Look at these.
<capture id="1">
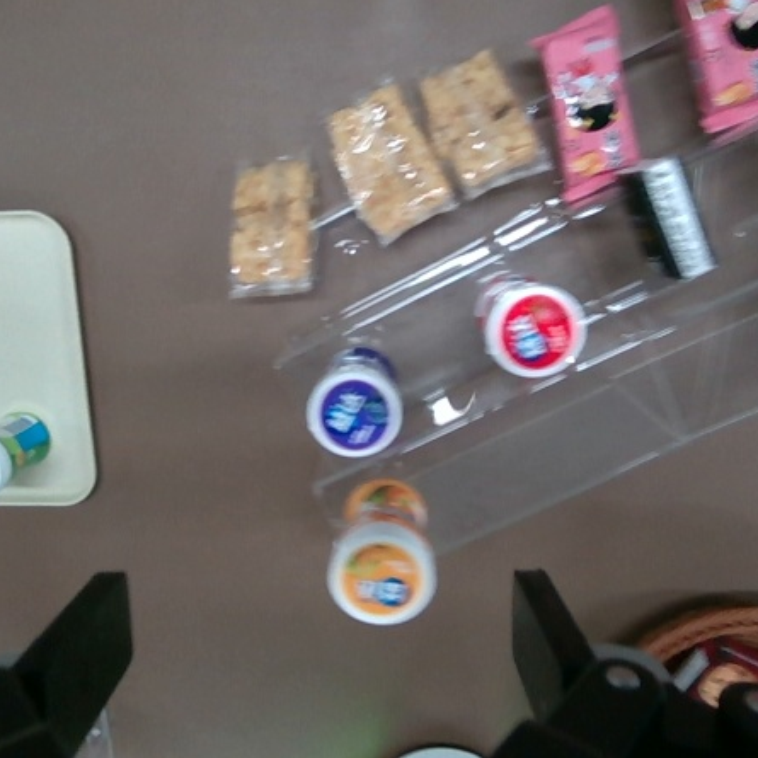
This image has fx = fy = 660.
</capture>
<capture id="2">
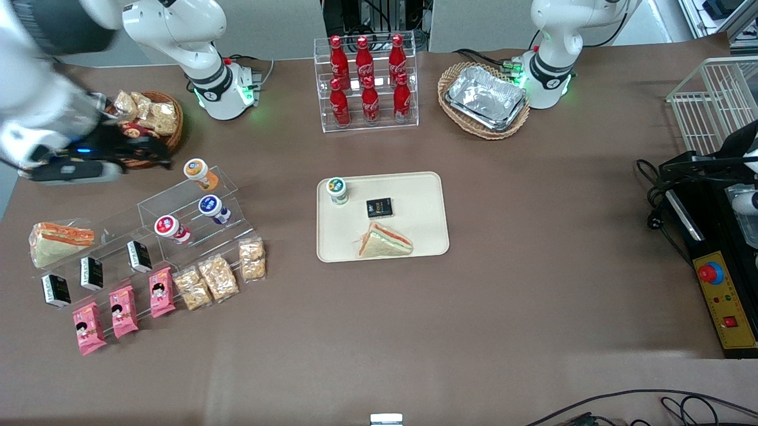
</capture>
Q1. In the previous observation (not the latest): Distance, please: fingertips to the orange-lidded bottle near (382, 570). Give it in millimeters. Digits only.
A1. 210

